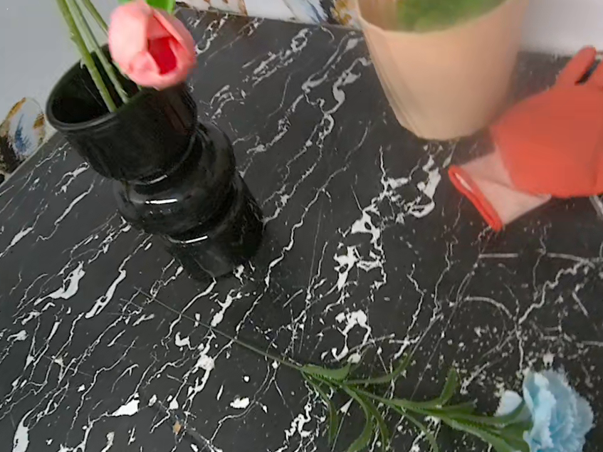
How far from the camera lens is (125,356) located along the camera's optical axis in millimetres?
425

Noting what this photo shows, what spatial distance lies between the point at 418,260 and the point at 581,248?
4.69 inches

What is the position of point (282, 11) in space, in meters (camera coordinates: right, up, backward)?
(-0.026, 0.288, -0.679)

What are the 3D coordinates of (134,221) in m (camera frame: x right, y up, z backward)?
(-0.131, 0.004, -0.386)

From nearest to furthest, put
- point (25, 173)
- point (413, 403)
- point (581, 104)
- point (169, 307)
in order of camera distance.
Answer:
point (413, 403) → point (581, 104) → point (169, 307) → point (25, 173)

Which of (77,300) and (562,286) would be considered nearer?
(562,286)

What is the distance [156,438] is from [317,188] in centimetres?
23.8

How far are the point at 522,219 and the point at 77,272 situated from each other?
16.79 inches

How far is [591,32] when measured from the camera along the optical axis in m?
0.447

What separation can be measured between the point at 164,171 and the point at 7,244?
1.055 ft

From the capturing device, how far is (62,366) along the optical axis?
1.455 feet

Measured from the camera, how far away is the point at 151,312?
1.454 ft

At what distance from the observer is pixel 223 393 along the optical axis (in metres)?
0.376

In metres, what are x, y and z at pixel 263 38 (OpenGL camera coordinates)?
(-0.050, 0.233, -0.634)

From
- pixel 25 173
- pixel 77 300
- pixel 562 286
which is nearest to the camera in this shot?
pixel 562 286

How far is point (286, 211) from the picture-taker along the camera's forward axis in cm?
45.5

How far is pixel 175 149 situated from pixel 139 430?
20.4cm

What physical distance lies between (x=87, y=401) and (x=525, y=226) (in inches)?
14.97

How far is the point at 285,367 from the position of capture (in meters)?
0.370

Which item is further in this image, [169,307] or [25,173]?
[25,173]

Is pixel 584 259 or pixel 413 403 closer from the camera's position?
pixel 413 403

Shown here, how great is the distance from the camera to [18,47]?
0.685 metres

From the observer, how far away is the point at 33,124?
731 mm
